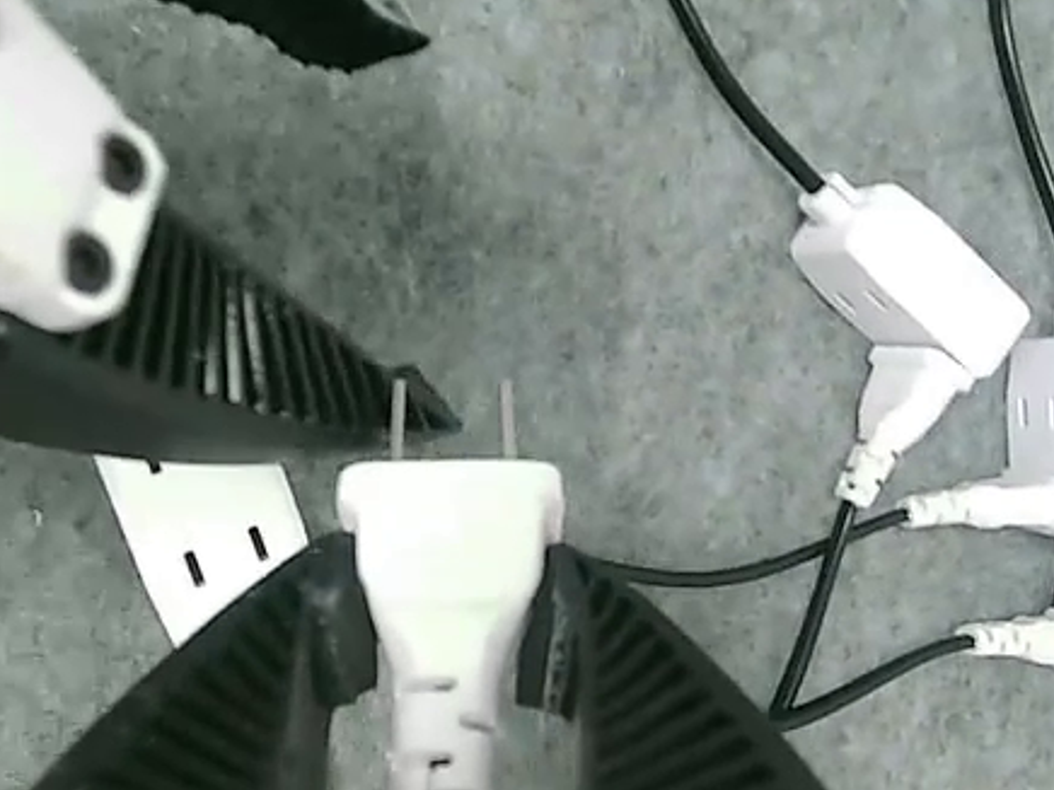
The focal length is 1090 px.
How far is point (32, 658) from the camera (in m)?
0.204
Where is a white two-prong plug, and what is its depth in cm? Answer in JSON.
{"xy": [453, 535], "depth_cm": 11.4}
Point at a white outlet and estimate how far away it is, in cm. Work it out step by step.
Location: (204, 525)
Edges: (131, 554), (290, 490)
Apparent span = sqrt((290 - 131)**2 + (554 - 490)**2) = 171 px
Physical span ~ 2.9 cm
Distance from the camera = focal length * physical span / apparent span = 1090 * 2.9 / 171 = 18.5 cm
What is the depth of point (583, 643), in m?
0.109
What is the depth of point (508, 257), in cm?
23.3
